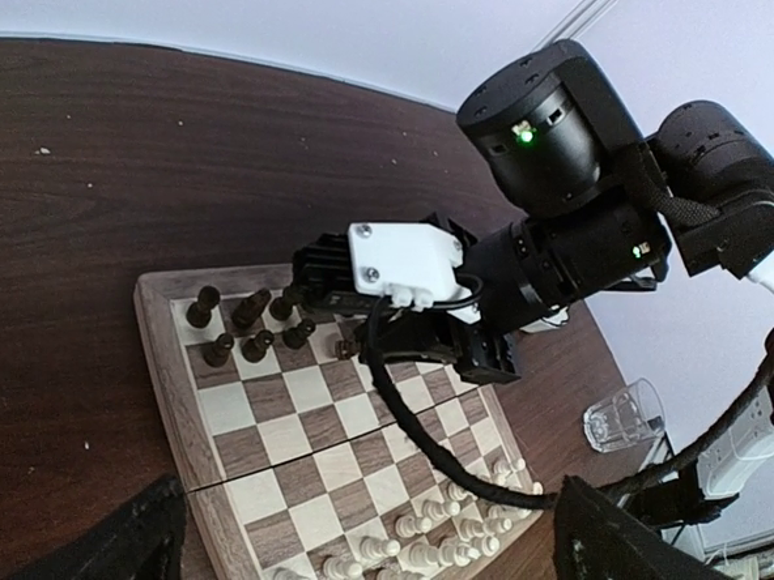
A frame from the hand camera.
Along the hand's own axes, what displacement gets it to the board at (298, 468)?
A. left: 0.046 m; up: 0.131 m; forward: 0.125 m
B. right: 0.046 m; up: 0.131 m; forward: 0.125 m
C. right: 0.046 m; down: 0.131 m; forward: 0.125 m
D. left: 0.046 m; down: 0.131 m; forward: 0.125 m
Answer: D
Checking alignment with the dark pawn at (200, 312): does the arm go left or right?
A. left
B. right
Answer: A
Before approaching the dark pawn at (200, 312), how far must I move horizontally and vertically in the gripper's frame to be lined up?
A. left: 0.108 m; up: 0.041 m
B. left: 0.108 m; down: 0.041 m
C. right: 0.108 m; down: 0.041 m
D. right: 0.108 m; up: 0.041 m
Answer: B
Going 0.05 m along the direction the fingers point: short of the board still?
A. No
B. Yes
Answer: B
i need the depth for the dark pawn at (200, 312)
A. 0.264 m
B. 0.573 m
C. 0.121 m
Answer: A
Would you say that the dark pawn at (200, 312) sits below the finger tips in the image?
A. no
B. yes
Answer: A
